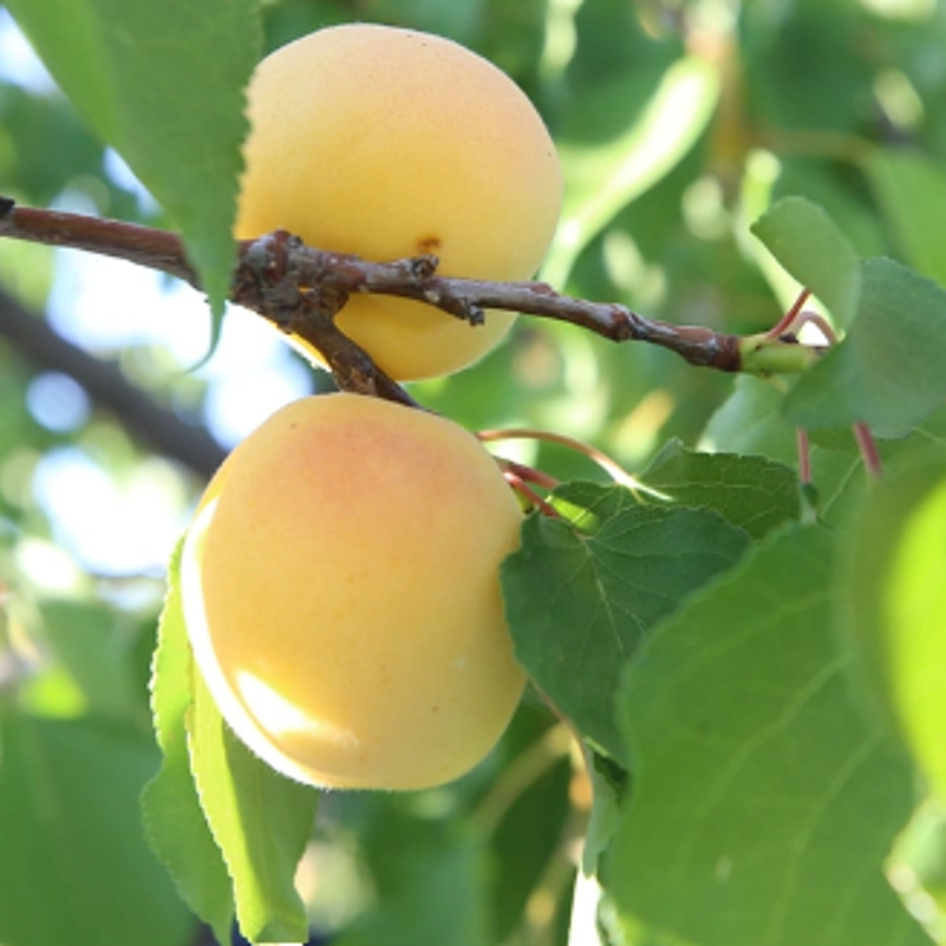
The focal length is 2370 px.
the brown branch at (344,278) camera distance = 30.8 cm.
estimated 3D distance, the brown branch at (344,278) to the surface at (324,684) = 5.2 cm.
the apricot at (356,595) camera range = 29.4 cm.
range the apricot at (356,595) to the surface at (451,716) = 2.2 cm.
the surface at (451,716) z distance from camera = 30.1 cm.
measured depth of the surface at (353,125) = 32.0 cm.
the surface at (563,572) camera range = 30.0 cm.
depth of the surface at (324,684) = 29.4 cm.
